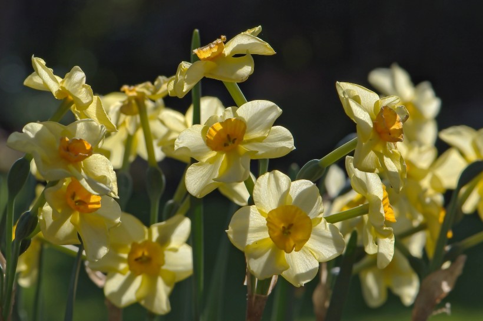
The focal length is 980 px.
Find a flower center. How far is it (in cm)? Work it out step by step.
Position in the image: (289, 227)
Edges: (277, 207), (301, 247)
Size in pixels = sqrt((301 - 277)**2 + (247 - 207)**2) = 47 px
Physical size ~ 1.7 cm
Distance = focal length * physical size / size in pixels = 980 * 1.7 / 47 = 35.4 cm
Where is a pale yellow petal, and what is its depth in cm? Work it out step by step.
Position in the image: (265, 258)
Edges: (245, 247), (284, 270)
Size in pixels = sqrt((284 - 245)**2 + (270 - 247)**2) = 45 px
Physical size ~ 1.6 cm
Distance = focal length * physical size / size in pixels = 980 * 1.6 / 45 = 34.8 cm
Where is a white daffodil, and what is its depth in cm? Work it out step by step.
Position in the image: (284, 230)
Edges: (255, 183), (315, 275)
Size in pixels = sqrt((315 - 255)**2 + (275 - 183)**2) = 110 px
Physical size ~ 4.0 cm
Distance = focal length * physical size / size in pixels = 980 * 4.0 / 110 = 35.6 cm
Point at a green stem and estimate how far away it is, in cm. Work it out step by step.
Position in the image: (146, 131)
Edges: (139, 97), (154, 166)
Size in pixels = sqrt((154 - 139)**2 + (166 - 97)**2) = 71 px
Physical size ~ 3.1 cm
Distance = focal length * physical size / size in pixels = 980 * 3.1 / 71 = 42.8 cm
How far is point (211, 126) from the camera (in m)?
0.366
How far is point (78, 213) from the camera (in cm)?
36.2
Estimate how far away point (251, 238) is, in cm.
35.7
